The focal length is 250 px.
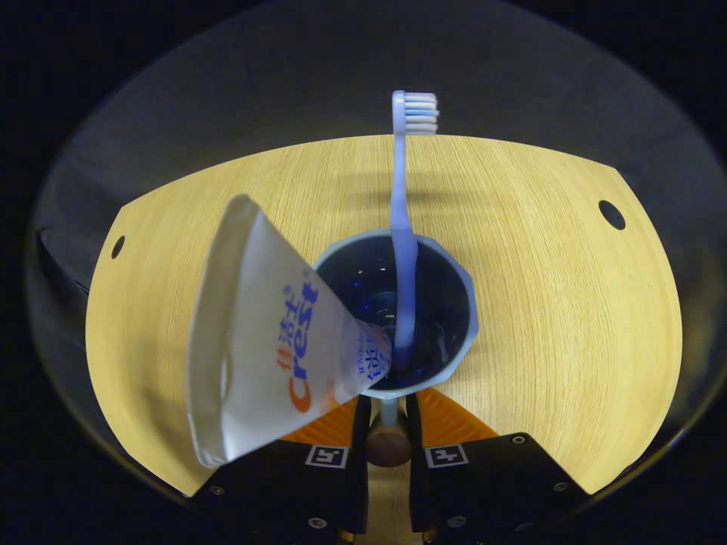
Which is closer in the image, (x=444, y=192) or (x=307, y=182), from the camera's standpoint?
(x=444, y=192)

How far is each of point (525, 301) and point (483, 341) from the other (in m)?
0.057

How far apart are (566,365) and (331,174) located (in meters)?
0.328

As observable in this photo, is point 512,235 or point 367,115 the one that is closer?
point 512,235

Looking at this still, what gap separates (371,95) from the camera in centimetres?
20.4

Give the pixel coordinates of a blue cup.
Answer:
(470, 303)

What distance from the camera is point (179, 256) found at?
9.35 inches

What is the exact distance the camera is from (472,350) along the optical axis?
0.165m

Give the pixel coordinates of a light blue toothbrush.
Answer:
(401, 219)

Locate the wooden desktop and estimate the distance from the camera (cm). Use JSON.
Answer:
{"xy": [578, 303], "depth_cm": 16.1}

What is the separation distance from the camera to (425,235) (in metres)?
0.211

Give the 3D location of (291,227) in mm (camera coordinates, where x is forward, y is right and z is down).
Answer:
(231, -72, -51)

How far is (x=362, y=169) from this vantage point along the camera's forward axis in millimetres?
251

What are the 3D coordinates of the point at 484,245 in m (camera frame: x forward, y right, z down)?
(0.199, 0.109, -0.028)

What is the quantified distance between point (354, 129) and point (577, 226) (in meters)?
0.306

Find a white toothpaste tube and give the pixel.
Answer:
[260, 341]

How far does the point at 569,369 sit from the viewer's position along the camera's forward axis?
0.457ft

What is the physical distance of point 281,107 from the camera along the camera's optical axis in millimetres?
214

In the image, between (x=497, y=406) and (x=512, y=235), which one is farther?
(x=512, y=235)

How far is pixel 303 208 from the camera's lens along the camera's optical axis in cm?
23.9

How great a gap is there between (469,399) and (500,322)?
0.244 feet
